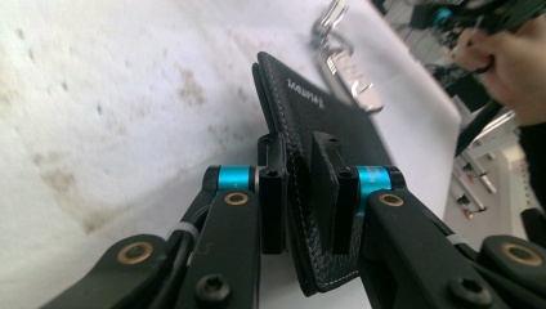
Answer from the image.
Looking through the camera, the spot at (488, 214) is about 2.85m away.
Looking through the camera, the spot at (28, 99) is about 0.09m away.
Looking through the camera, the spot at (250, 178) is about 0.09m away.
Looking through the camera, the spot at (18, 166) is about 0.08m away.
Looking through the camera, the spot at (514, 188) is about 3.40m away.
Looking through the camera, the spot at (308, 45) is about 0.24m away.
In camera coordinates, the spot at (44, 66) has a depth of 0.10m.
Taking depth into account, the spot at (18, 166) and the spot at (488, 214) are 3.64m apart.
